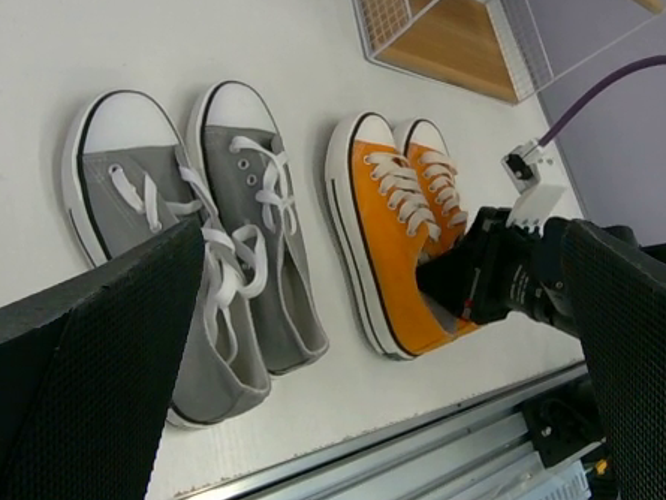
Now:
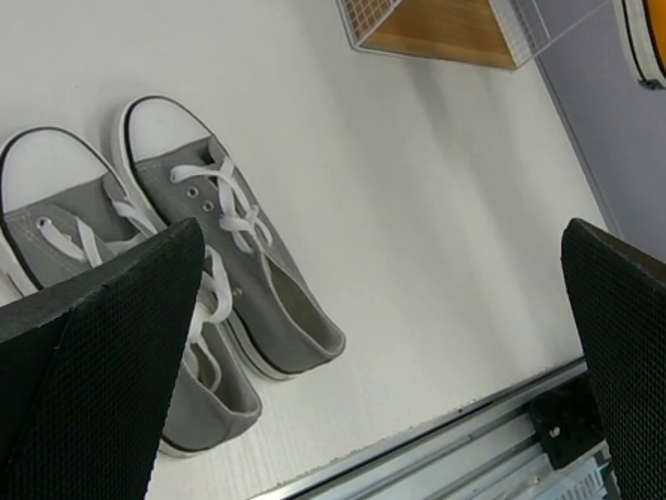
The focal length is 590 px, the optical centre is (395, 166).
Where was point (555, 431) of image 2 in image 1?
[547, 431]
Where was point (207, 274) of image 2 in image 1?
[247, 248]
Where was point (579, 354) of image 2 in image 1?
[574, 359]
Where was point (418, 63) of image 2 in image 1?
[427, 83]
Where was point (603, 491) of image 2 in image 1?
[588, 493]
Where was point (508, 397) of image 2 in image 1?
[503, 396]
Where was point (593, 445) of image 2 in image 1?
[581, 447]
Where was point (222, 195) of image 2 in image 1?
[267, 172]
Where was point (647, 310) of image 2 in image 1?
on the gripper
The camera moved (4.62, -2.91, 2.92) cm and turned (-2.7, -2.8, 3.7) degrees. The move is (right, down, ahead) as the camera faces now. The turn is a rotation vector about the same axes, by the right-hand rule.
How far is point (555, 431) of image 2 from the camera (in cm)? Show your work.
Same point in image 1: (547, 431)
Lens distortion: small
Without the rotation = (547, 431) rotated by (2.7, 2.8, -3.7) degrees = (591, 391)
Disparity in y = 391 - 431 = -40 px
Pixels from centre = 391 - 166 = 225 px
Depth = (focal length × move down - pixels from centre × move ahead) / disparity = (590 × (-2.91) - 225 × 2.92) / (-40) = (-1716.9 - 657) / (-40) = -2373.9 / (-40) = 59.3 cm
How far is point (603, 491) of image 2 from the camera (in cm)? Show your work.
Same point in image 1: (588, 493)
Lens distortion: small
Without the rotation = (588, 493) rotated by (2.7, 2.8, -3.7) degrees = (635, 449)
Disparity in y = 449 - 491 = -42 px
Pixels from centre = 449 - 166 = 283 px
Depth = (focal length × move down - pixels from centre × move ahead) / disparity = (590 × (-2.91) - 283 × 2.92) / (-42) = (-1716.9 - 826.36) / (-42) = -2543.26 / (-42) = 60.6 cm
